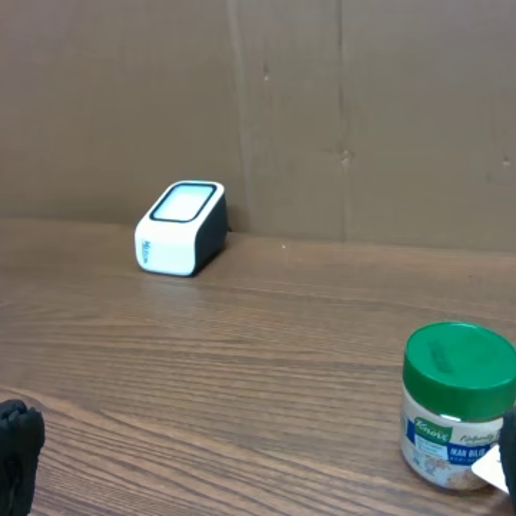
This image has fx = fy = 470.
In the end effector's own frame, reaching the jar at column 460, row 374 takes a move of 101 mm to the right, 98 mm down and 138 mm forward.
